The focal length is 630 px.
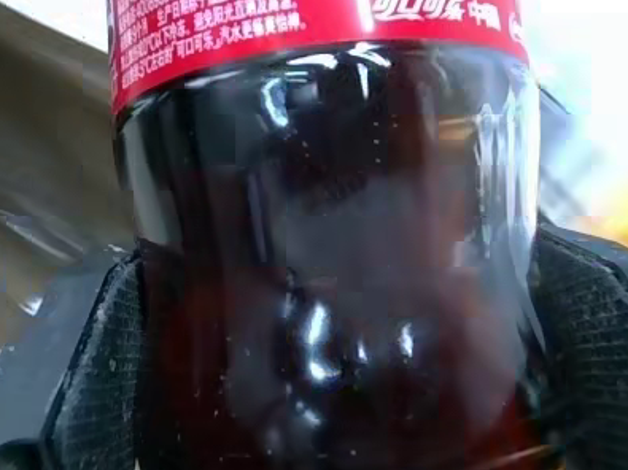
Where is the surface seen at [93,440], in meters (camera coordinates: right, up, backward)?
(-0.024, -0.022, -0.069)

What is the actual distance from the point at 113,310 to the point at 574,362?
2.27 inches

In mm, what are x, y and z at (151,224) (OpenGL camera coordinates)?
(-21, 1, -80)

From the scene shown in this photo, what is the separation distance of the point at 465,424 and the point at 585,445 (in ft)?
0.063

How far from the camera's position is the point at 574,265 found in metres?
0.082

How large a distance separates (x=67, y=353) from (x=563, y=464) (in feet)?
0.192

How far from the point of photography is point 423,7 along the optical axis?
2.75 inches

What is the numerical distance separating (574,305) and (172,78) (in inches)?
2.24

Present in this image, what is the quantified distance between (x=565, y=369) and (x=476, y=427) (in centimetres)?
1.8

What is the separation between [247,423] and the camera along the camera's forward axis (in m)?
0.072

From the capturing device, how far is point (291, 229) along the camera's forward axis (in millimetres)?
73

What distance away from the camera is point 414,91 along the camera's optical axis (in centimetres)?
7.1

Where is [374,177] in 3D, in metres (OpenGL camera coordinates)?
(0.007, 0.007, -0.072)

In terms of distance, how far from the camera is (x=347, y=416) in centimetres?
7.1

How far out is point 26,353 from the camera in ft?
0.217

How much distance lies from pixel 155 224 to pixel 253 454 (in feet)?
0.099

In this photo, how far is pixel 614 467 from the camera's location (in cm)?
7.7

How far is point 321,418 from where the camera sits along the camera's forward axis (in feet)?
0.234
